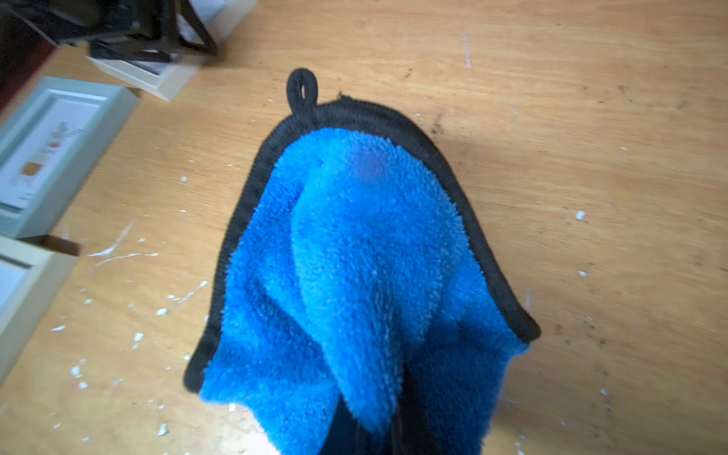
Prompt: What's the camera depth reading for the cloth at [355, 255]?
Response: 0.077 m

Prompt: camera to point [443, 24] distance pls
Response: 0.301 m

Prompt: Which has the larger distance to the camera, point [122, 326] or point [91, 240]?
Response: point [91, 240]

